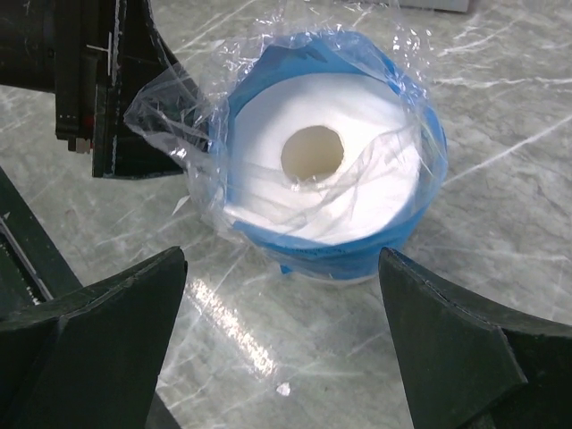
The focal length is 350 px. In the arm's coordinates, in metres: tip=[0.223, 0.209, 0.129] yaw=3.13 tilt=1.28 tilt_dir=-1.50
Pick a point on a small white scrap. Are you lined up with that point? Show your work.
Small white scrap: pixel (282, 389)
Going straight down, the gripper lands at: (327, 299)
Gap right in the image ≈ -0.034 m
Gap up in the image ≈ -0.060 m
Image right, in the arm's axes = (cos(yaw), sin(yaw)) = (cos(3.13), sin(3.13)) = (-1.000, 0.012)
Image up, in the arm's axes = (-sin(yaw), cos(yaw)) = (-0.012, -1.000)
Move = gap right × image right + gap up × image up = -0.034 × (-1.000, 0.012) + (-0.060) × (-0.012, -1.000) = (0.035, 0.060) m
Target = tip + move = (0.223, 0.209) + (0.035, 0.060) = (0.258, 0.269) m
Distance to move = √(0.035² + 0.060²) = 0.069 m
Lined up (within 0.02 m)? 0.069 ≥ 0.02, so no
